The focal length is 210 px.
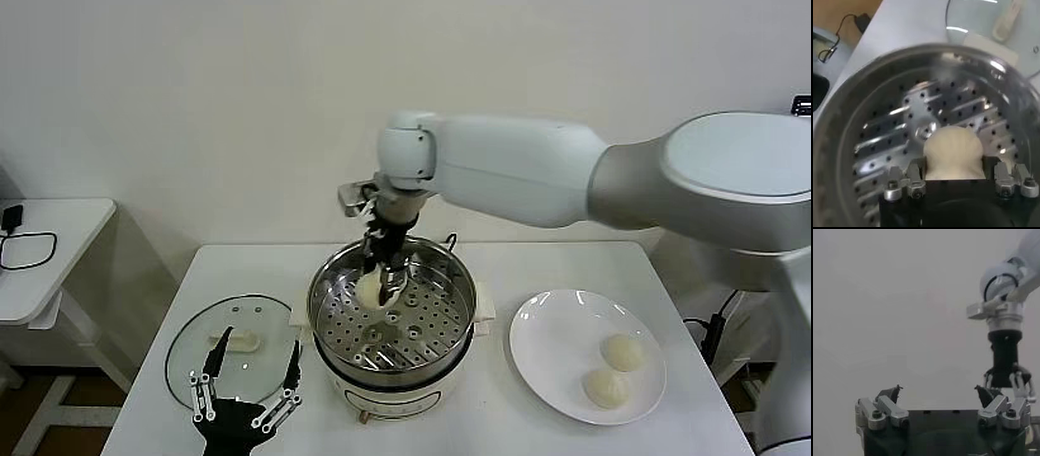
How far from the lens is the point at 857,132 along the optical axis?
0.312 meters

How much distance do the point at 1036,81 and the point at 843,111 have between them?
1.390 feet

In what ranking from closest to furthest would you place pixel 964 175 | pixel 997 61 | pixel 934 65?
pixel 964 175 → pixel 997 61 → pixel 934 65

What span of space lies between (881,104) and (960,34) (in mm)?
273

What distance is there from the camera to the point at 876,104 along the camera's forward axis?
1.041 feet

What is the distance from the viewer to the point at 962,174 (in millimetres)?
213

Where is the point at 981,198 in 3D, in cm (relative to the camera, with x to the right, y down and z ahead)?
(3.9, 6.0, 14.5)

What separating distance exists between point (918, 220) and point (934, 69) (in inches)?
8.85

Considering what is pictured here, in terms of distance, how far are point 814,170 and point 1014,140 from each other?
26.8 centimetres

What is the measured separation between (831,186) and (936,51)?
218 millimetres

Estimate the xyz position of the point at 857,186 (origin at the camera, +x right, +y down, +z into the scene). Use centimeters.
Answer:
(-9.5, 10.2, 30.4)

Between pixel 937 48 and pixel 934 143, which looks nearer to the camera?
pixel 934 143

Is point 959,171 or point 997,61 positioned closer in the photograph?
point 959,171

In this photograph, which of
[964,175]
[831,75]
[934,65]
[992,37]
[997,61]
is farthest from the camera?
[831,75]

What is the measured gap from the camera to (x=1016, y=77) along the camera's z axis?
0.267 metres

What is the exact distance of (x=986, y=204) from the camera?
137 millimetres

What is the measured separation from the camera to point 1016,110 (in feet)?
0.991

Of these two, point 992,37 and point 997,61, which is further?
point 992,37

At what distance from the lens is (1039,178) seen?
268 mm

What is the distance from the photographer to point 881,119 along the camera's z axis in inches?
12.60

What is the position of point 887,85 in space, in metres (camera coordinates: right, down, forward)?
(-0.055, -0.040, 0.313)

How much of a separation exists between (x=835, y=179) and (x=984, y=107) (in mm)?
233

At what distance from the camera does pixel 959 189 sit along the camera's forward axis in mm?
157
